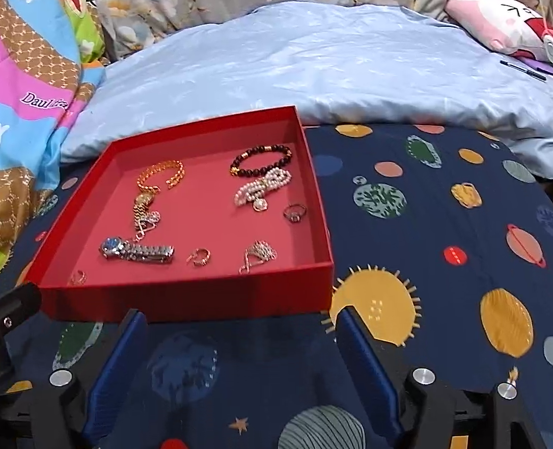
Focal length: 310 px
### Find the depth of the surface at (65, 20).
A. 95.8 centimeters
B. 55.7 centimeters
B

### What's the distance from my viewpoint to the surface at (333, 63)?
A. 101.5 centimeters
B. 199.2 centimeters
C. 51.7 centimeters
C

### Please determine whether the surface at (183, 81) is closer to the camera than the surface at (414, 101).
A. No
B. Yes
A

